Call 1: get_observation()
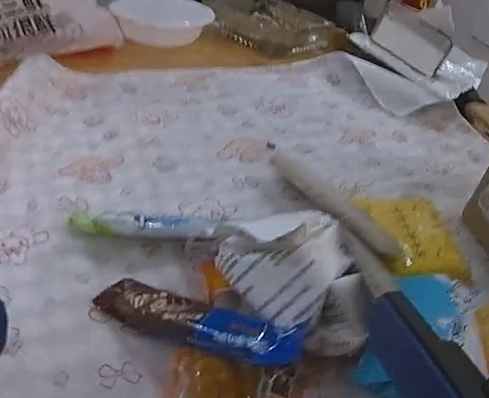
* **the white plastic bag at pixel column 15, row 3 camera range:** 35.1 centimeters
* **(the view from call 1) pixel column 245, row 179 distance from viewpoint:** 34.7 centimeters
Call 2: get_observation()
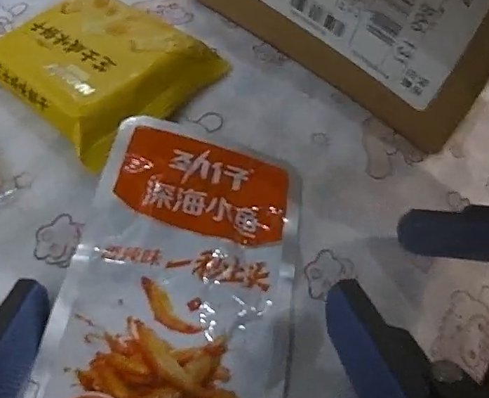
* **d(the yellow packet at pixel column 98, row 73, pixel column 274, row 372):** 12.3 centimeters
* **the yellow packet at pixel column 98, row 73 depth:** 15.3 centimeters
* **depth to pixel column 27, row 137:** 15.2 centimeters
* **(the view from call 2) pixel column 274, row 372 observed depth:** 12.1 centimeters
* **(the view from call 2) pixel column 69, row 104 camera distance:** 14.3 centimeters
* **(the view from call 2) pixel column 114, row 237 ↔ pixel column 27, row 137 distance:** 6.2 centimeters
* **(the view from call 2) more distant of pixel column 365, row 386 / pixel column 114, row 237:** pixel column 114, row 237
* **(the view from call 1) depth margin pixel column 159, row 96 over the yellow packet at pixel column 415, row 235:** 11.6 centimeters
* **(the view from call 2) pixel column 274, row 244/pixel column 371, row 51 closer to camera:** pixel column 274, row 244
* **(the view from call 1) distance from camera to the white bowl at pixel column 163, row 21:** 52.8 centimeters
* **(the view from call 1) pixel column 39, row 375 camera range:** 18.8 centimeters
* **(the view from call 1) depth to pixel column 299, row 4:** 219.1 centimeters
